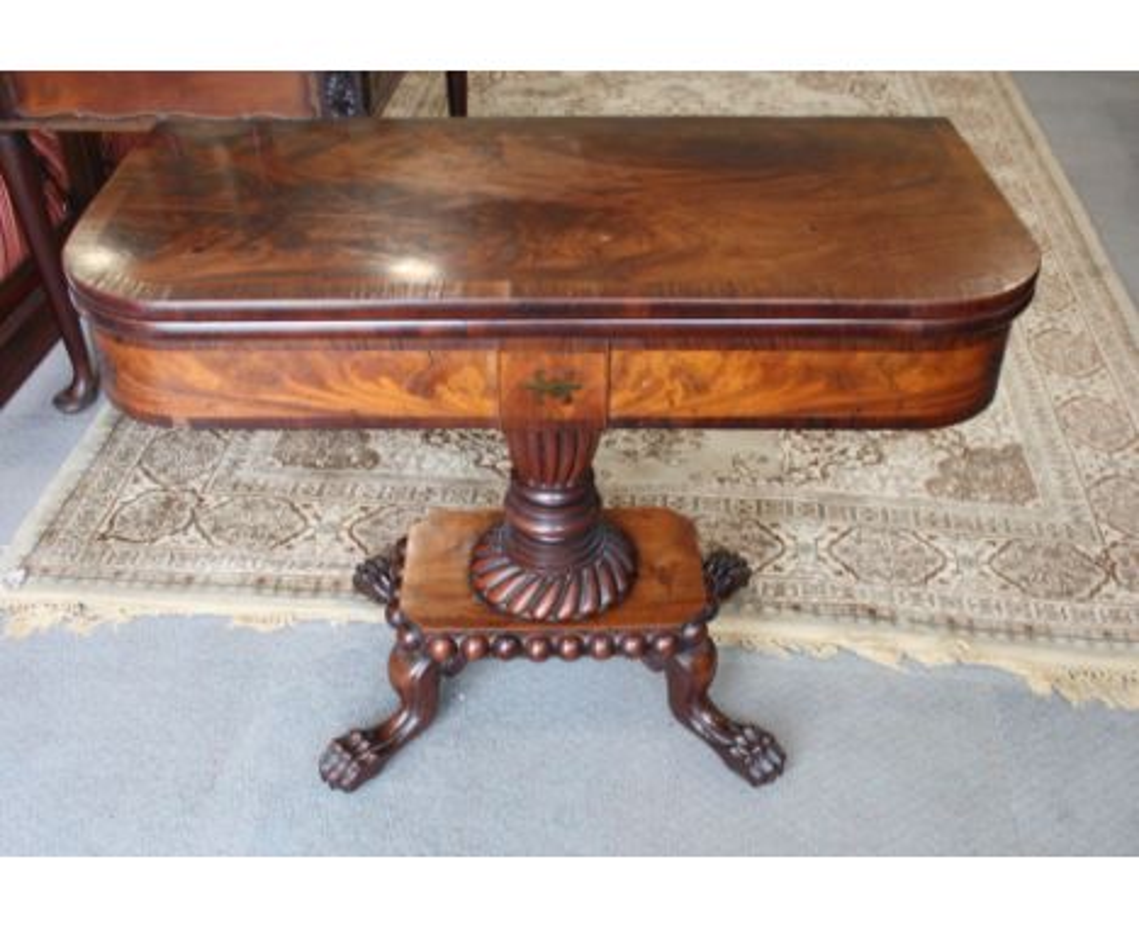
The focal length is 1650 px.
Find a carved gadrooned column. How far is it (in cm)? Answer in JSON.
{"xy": [553, 492], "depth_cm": 184.2}
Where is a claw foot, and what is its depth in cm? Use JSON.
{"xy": [351, 760], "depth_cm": 191.7}
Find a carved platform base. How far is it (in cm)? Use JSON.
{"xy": [485, 631], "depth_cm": 188.0}
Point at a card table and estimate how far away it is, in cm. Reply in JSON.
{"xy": [548, 344], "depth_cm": 154.1}
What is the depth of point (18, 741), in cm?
197.7
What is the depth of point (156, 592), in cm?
216.8
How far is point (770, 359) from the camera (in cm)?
154.9
